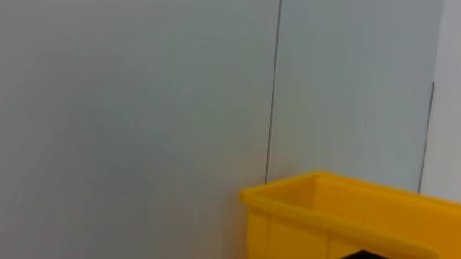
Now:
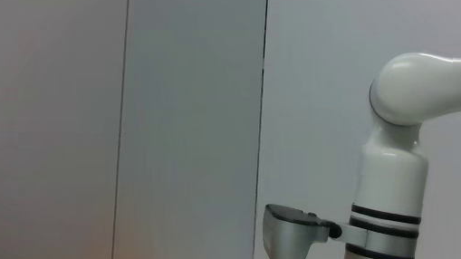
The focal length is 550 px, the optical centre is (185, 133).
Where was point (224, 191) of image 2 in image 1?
[397, 81]
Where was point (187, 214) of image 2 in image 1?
[353, 108]
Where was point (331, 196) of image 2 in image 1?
out of view
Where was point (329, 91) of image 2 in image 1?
out of view
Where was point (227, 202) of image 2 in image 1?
[400, 94]
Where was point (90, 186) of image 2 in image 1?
[244, 73]
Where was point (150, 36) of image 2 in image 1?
out of view
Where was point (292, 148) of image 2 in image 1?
out of view
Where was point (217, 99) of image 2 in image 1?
out of view
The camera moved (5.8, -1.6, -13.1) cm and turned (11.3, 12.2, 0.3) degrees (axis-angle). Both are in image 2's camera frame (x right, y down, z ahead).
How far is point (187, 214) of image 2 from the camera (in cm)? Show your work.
Match in image 1: (353, 108)
Lens distortion: small
With the camera's turn undone = (353, 108) rotated by (-11.3, -12.2, -0.3) degrees = (232, 216)
Disparity in x = 232 − 187 = 45 px
Pixels from centre = 232 − 185 = 47 px
Depth = (focal length × move right − pixels from centre × move ahead) ÷ disparity = (550 × 5.8 − 47 × (-13.1)) ÷ 45 = (3190 − (-615.7)) ÷ 45 = 3805.7 ÷ 45 = 84.6 cm
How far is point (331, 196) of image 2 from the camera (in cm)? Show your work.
Match in image 1: out of view, so can't triangulate
Depth by eye ≈ 99.0 cm
